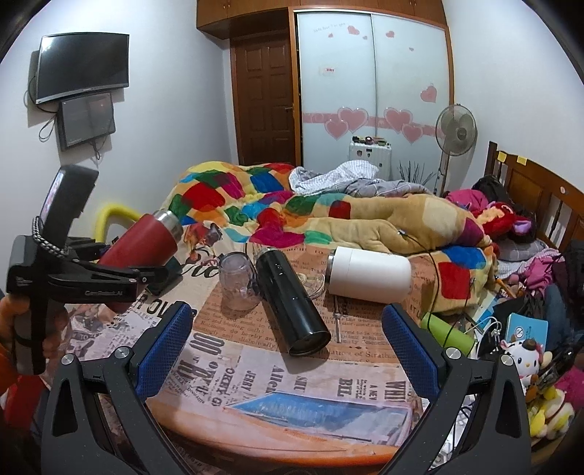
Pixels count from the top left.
Prompt: Would light from a torch held at the green bottle @ (447, 333) have to travel right or left across the picture to reach the black flask @ (292, 303)? Answer in JSON.
Response: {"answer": "left"}

Prompt: If a wiper moved rightward across the whole photo, which would it pass later, the green bottle @ (447, 333) or the black flask @ (292, 303)? Answer in JSON.
Response: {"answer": "the green bottle"}

